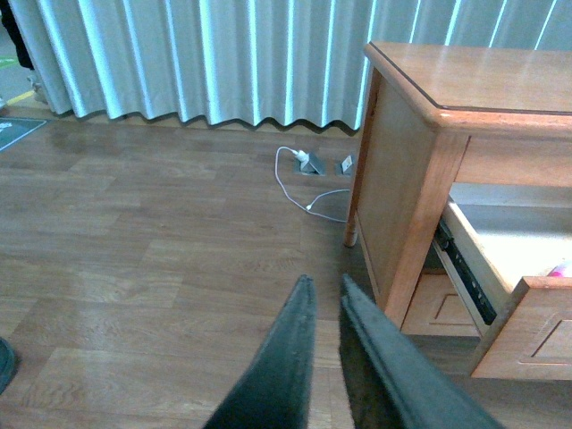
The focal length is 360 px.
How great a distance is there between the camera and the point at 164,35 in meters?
1.443

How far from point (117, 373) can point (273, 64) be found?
131.1 centimetres

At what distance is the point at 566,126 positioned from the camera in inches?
14.85

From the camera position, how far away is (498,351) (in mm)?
348

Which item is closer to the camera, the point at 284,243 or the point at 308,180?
the point at 284,243

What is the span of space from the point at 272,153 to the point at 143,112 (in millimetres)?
640

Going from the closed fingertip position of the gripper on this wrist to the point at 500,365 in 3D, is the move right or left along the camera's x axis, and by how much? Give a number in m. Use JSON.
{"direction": "right", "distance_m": 0.210}

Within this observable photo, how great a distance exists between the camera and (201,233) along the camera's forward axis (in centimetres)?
103.3

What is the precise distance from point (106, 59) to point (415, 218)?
1.543 m

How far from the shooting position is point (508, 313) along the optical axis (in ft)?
1.049

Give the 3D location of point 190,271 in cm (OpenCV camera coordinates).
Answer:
(-24.2, 13.1, 90.8)

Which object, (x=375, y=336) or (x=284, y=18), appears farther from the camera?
(x=284, y=18)

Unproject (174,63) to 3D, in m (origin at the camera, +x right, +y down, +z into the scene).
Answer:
(-0.465, -0.658, 1.486)

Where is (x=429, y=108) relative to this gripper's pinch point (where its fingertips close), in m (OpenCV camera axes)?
(0.146, -0.142, 0.282)

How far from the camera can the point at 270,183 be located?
1288 mm

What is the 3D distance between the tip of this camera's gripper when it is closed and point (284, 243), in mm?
909

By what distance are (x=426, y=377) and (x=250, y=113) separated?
1.666 meters

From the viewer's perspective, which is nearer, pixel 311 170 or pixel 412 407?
pixel 412 407

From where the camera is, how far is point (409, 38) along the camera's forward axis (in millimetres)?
1413

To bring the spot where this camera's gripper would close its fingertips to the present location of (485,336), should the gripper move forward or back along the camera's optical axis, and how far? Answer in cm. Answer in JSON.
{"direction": "forward", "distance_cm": 25.3}

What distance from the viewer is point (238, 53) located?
1496mm

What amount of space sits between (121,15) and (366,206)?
1.283m

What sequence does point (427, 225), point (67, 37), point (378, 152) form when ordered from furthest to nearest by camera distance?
1. point (67, 37)
2. point (378, 152)
3. point (427, 225)

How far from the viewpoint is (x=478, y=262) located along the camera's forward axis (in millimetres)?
389

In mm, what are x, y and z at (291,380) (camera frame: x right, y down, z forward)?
(1, 30, 66)

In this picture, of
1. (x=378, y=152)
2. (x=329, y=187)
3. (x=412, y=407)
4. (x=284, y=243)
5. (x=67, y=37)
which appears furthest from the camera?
(x=67, y=37)

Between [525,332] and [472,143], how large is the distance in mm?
206
